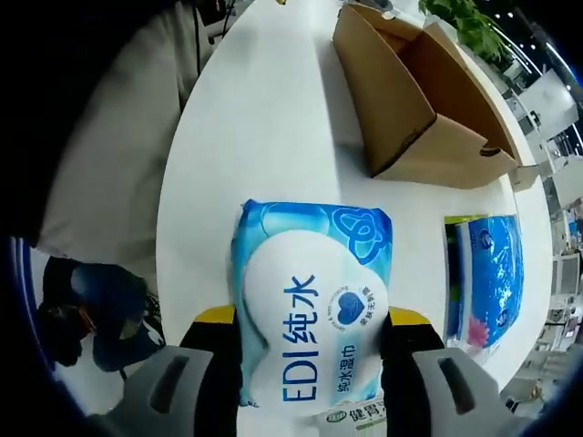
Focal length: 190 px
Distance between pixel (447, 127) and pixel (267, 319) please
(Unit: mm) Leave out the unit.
143
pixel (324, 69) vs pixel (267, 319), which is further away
pixel (324, 69)
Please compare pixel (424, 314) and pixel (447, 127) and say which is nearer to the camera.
pixel (447, 127)
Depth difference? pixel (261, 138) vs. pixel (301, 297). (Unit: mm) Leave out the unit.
76
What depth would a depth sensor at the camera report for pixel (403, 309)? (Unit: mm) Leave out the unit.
91
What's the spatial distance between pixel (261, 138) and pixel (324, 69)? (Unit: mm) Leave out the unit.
146
